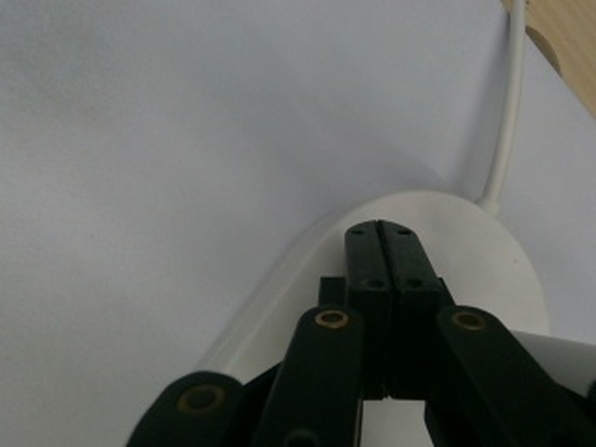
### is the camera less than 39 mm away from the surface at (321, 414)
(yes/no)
no

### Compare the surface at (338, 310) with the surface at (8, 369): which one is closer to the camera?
the surface at (338, 310)

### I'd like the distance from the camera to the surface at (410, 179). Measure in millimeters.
~163 mm

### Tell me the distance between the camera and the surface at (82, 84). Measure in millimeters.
~133 mm

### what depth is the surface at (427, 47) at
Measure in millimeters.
~173 mm

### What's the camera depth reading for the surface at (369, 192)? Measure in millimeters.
~157 mm

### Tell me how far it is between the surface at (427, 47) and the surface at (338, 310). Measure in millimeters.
~145 mm

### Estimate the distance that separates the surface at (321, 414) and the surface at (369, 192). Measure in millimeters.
~115 mm

